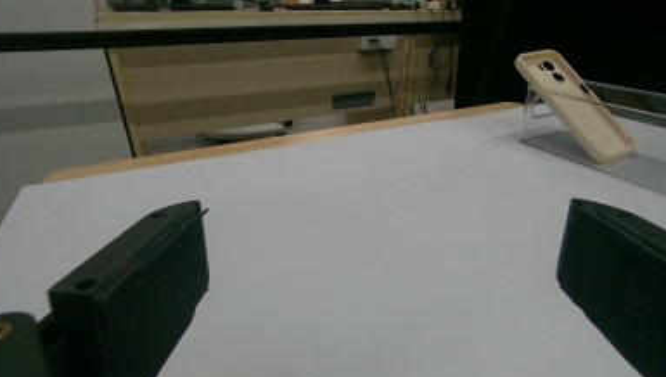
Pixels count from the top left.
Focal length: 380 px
The distance from the camera to the case at x=575, y=106 is 44 centimeters.
Straight-line distance, the case at x=575, y=106 to pixel x=303, y=76: 122 centimeters.
For pixel x=225, y=339 versus pixel x=303, y=76, the deeper object is pixel x=303, y=76.
